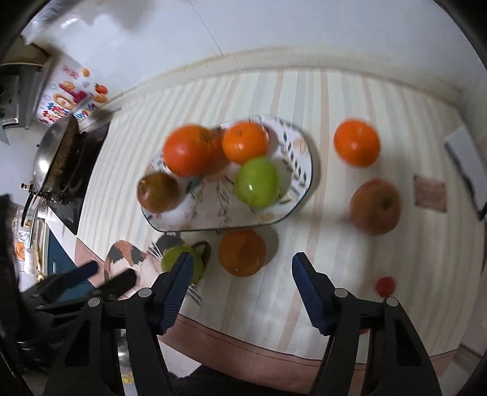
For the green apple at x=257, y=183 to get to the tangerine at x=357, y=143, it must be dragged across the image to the right.
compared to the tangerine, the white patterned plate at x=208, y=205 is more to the left in this shot.
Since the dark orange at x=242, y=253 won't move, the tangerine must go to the left in the image to meet it.
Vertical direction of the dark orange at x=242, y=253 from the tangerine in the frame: down
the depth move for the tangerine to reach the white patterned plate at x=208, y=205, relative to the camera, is farther
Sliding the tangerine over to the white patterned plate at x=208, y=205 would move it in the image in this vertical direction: down.
